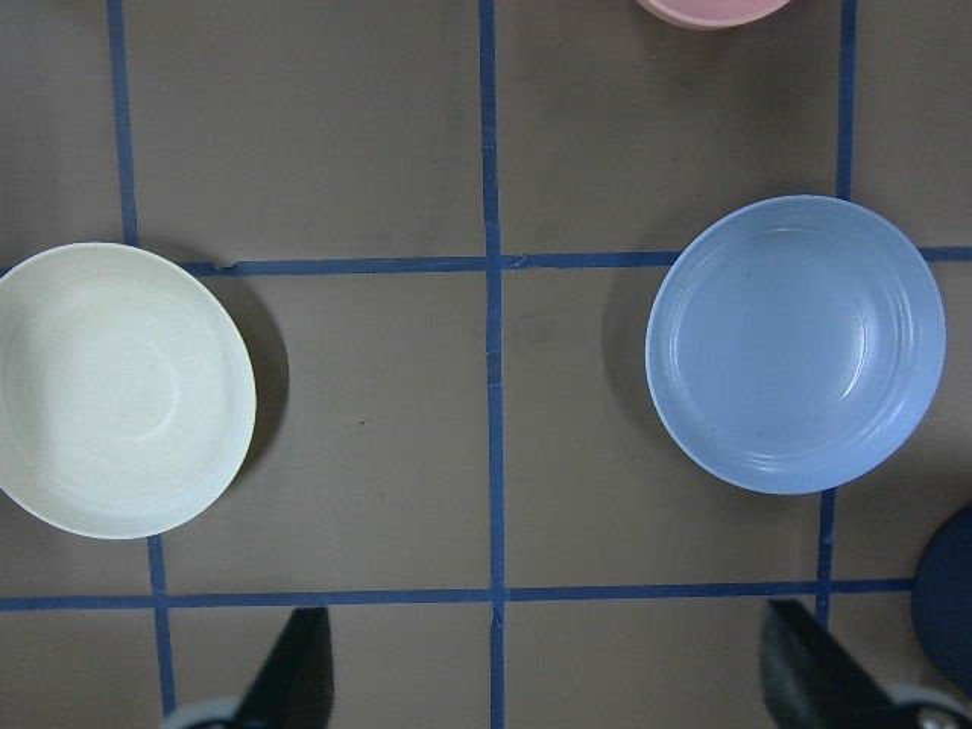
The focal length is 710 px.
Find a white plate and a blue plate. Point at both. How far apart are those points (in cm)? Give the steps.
White plate: pixel (129, 394), depth ≈ 49.2 cm
Blue plate: pixel (795, 345), depth ≈ 49.0 cm
Difference in the image plane ≈ 46.3 cm
Depth difference = 49.2 - 49.0 = 0.2 cm
Total distance = √(difference in the image plane² + depth difference²) = √(46.3² + 0.2²) = 46.3 cm
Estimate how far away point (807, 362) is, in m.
0.491
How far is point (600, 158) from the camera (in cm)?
47.8
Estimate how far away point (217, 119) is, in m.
0.473
